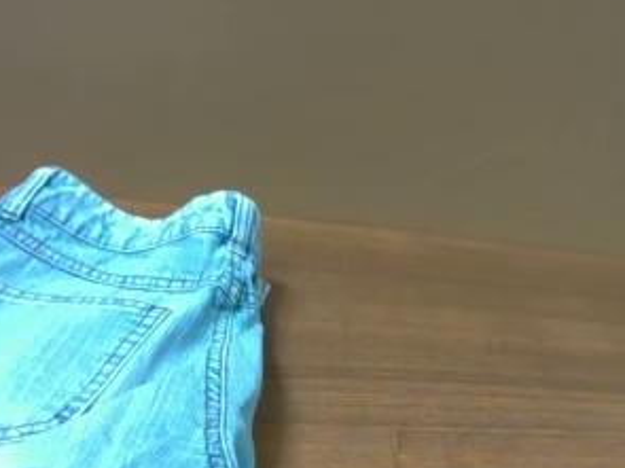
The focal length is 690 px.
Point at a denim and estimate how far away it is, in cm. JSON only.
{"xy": [18, 388], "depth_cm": 32.4}
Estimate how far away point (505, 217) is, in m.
0.627
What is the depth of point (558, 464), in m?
0.389
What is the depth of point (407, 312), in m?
0.503
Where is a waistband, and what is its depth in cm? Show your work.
Pixel: (51, 195)
Edges: (2, 198), (258, 232)
Size in the image = sqrt((258 - 2)**2 + (232 - 198)**2) = 258 px
Real size ~ 15.5 cm
Distance from the camera = focal length * real size / size in the image = 690 * 15.5 / 258 = 41.5 cm
